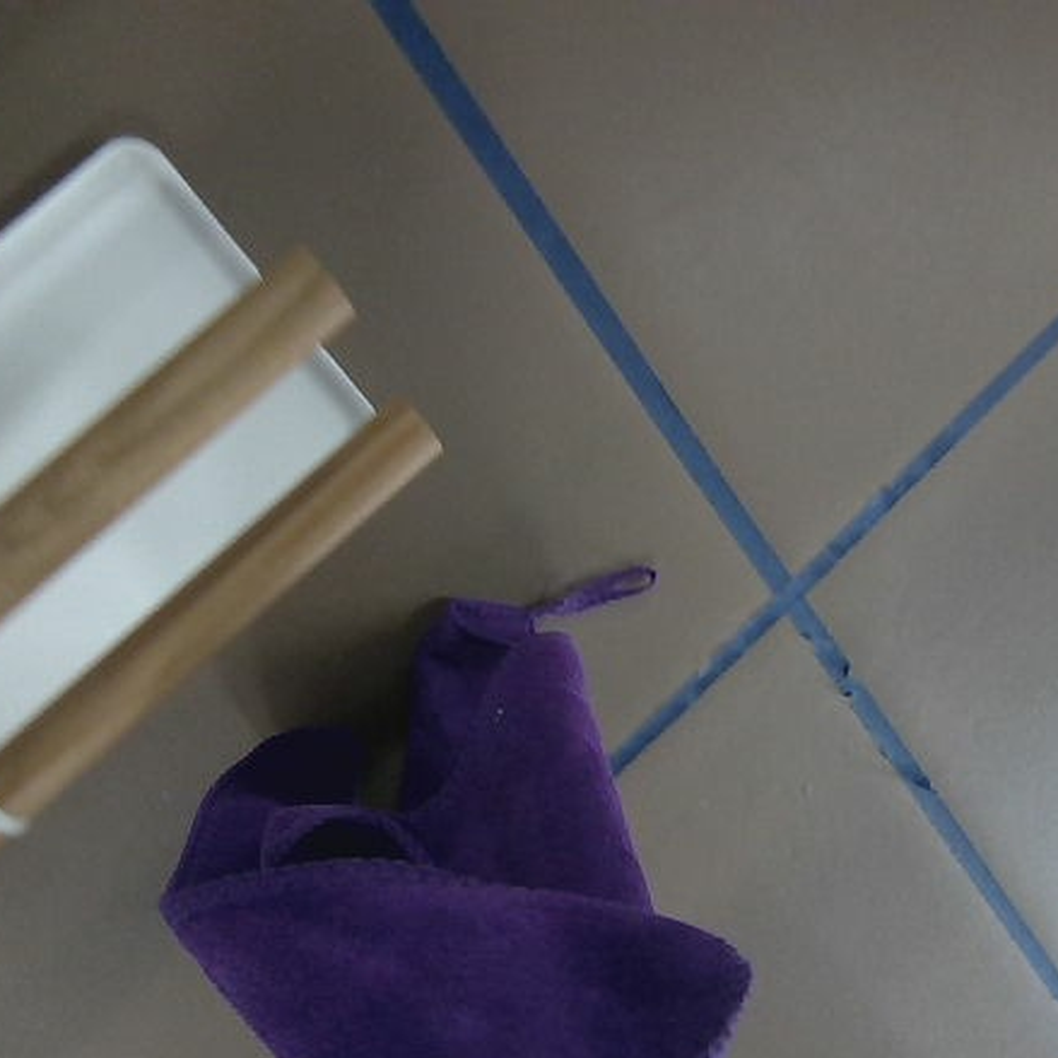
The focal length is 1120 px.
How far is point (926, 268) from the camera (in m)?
0.417
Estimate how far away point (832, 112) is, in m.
0.381
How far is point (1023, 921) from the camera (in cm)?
56.8
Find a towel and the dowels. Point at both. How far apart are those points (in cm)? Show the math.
Towel: pixel (461, 967), depth ~ 21.7 cm
Dowels: pixel (102, 459), depth ~ 19.9 cm
Gap in the image plane ~ 11.4 cm
Depth gap = 21.7 - 19.9 = 1.8 cm
Distance = sqrt(gap in the image plane**2 + depth gap**2) = sqrt(11.4**2 + 1.8**2) = 11.5 cm
